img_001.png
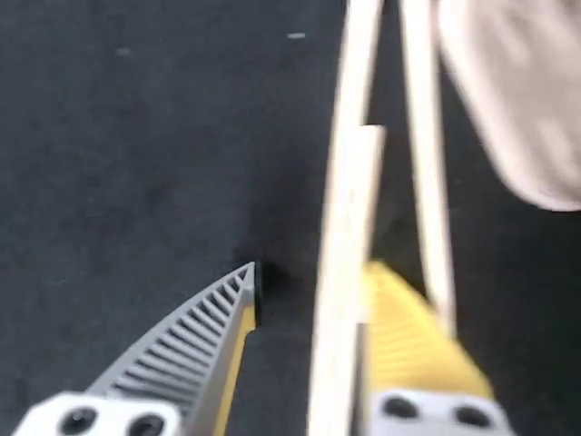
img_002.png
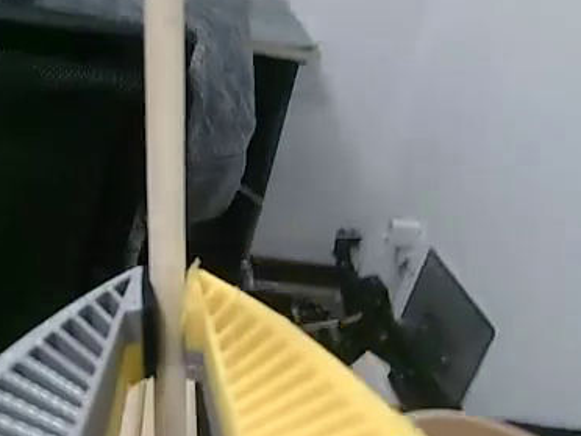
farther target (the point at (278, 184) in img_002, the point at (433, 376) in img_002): The point at (278, 184) in img_002.
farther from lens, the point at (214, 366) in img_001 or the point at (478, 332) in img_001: The point at (478, 332) in img_001.
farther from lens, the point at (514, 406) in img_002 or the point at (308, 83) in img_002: The point at (308, 83) in img_002.
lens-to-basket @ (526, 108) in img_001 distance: 0.101 m.
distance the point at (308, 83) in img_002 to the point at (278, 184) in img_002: 0.266 m.
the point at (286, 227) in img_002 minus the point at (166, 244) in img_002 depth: 1.683 m.
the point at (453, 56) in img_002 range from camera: 1.399 m.
